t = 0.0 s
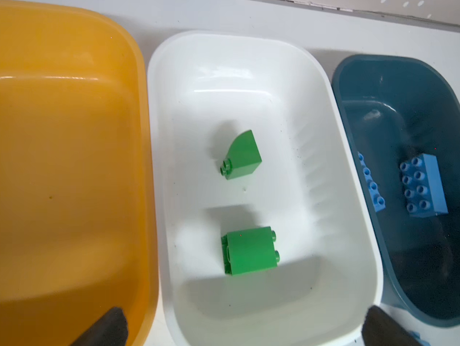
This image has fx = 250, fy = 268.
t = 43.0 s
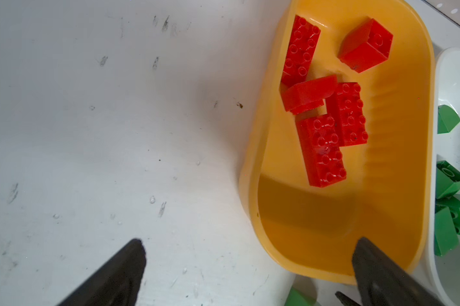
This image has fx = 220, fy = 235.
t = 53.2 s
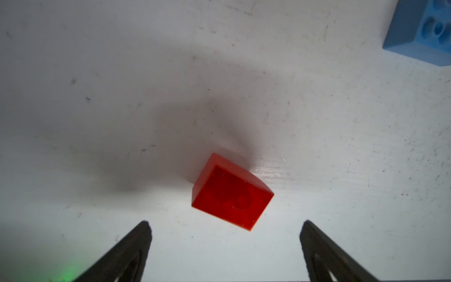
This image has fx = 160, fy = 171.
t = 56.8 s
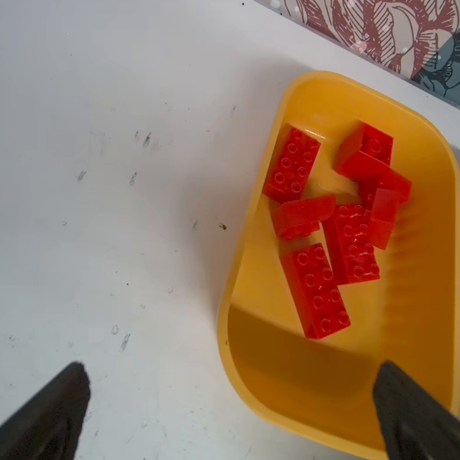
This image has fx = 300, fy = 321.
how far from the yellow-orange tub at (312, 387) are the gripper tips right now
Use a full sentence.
The distance separating the yellow-orange tub at (312, 387) from the fingertips is 0.169 meters.
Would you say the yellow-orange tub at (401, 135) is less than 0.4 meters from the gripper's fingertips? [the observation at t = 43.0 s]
Yes.
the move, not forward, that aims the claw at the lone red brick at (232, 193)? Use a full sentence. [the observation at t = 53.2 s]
The alignment correction needed for the lone red brick at (232, 193) in the gripper's frame is 0.006 meters right and 0.010 meters up.
